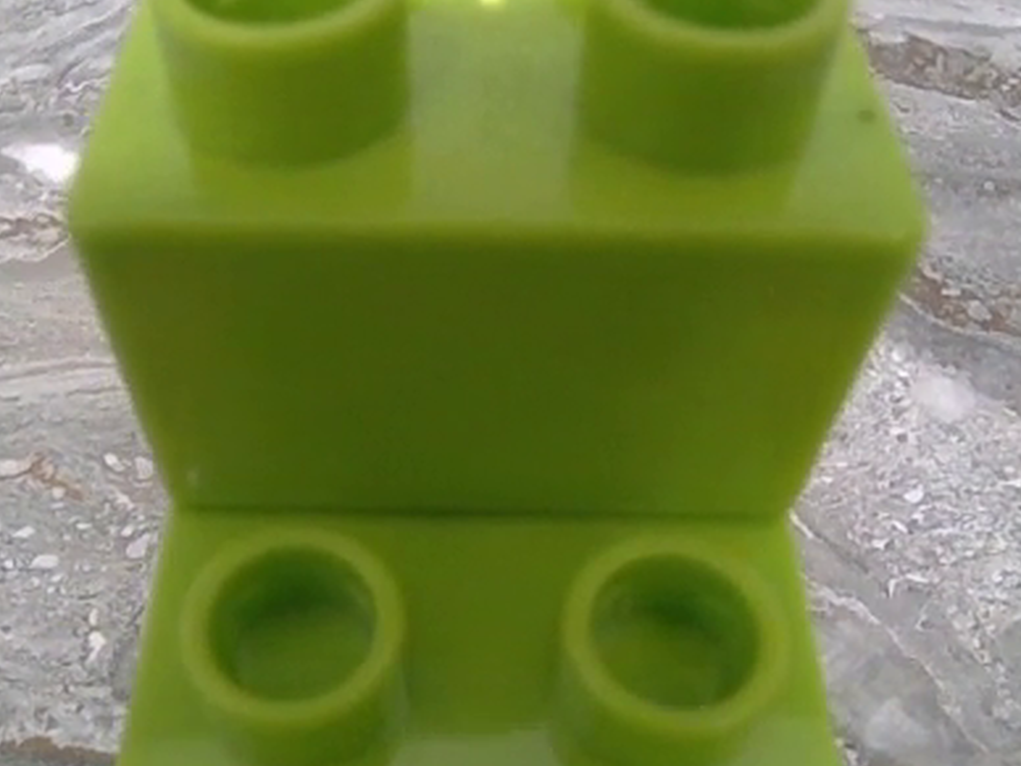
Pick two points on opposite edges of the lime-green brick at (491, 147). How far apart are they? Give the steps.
Physical size: about 4.5 cm
Edges: (91, 142), (901, 153)
Apparent size = sqrt((901 - 91)^2 + (153 - 142)^2) = 810 px
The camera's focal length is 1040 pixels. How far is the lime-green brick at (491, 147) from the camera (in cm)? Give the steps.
Depth = focal length * physical size / apparent size = 1040 * 4.5 / 810 = 5.8 cm
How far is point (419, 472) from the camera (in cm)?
6.7
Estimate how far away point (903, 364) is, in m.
0.21
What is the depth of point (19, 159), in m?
0.25
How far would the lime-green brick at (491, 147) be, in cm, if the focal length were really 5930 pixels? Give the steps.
Depth = focal length * physical size / apparent size = 5930 * 4.5 / 810 = 32.9 cm
